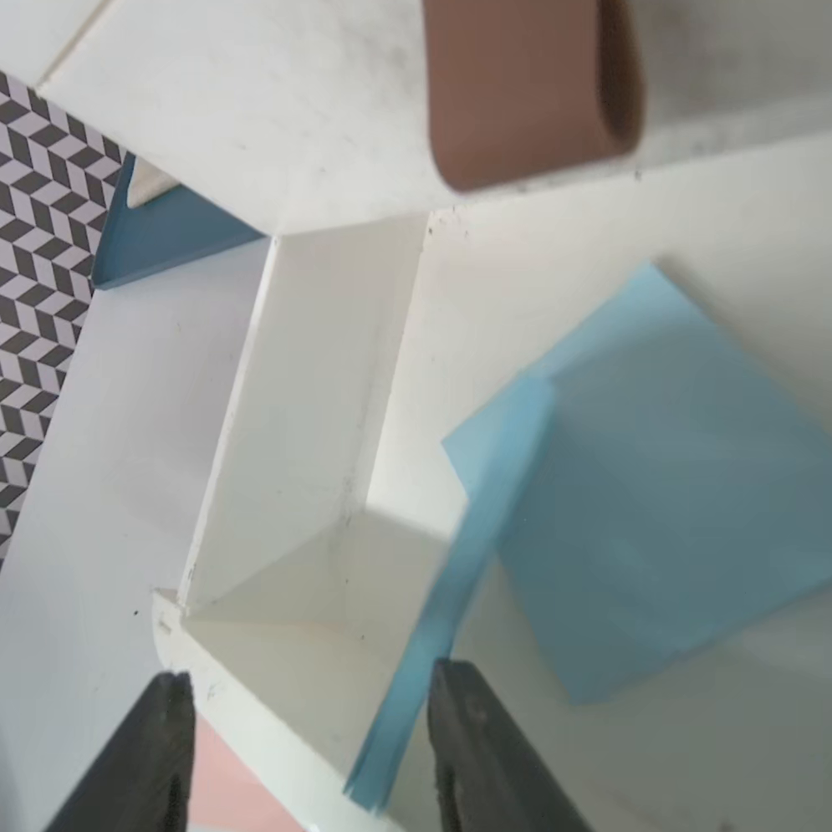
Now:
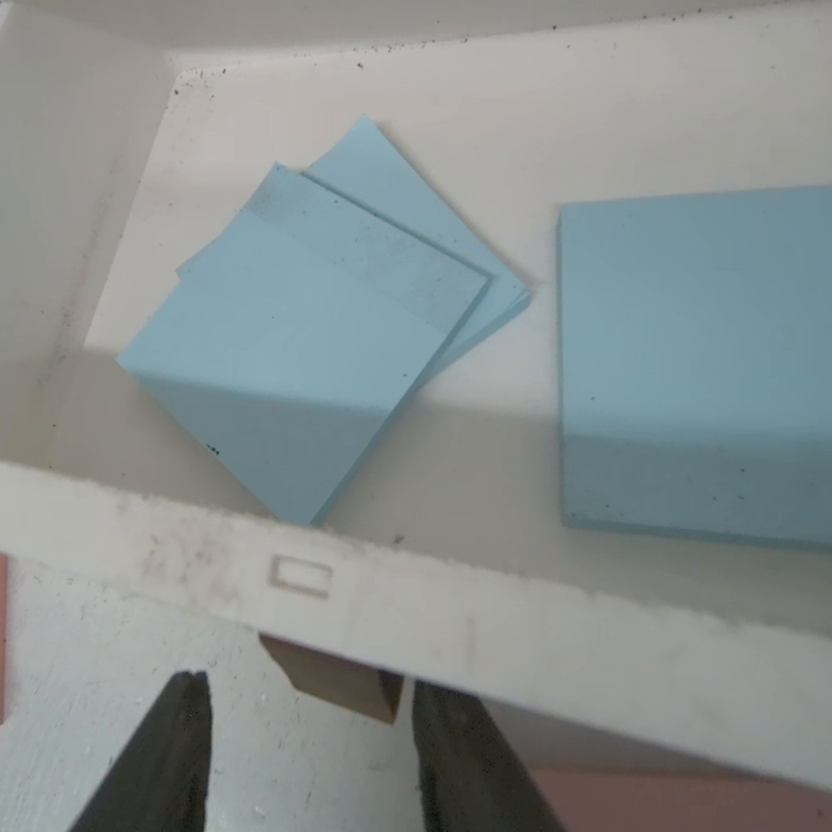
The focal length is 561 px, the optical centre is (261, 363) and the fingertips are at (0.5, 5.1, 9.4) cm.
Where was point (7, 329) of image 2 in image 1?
[311, 516]
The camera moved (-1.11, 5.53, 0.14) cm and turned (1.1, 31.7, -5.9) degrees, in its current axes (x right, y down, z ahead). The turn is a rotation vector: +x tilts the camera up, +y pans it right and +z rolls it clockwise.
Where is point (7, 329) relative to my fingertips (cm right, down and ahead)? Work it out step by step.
Match in image 1: (311, 516)
Lens distortion: small
With the camera's turn undone = (311, 516) rotated by (-1.1, -31.7, 5.9) degrees = (-40, 535)
Shift in y = 535 − 329 = 206 px
Pixels from centre = 535 − 363 = 172 px
Depth = (focal length × move down − pixels from centre × move ahead) / shift = (561 × 5.53 − 172 × 0.14) / 206 = (3102.33 − 24.08) / 206 = 3078.25 / 206 = 14.9 cm
Right of the camera = (x − centre x) × depth / focal length = (7 − 261) × 14.9 / 561 = -6.7 cm
Down from the camera = (y − centre y) × depth / focal length = (329 − 363) × 14.9 / 561 = -0.9 cm
Offset = (right, down, depth) − fingertips = (-6.7, -0.9, 14.9) − (0.5, 5.1, 9.4) = (-7.2, -6.0, 5.5) cm
Would closing now pinch that exact spot? no
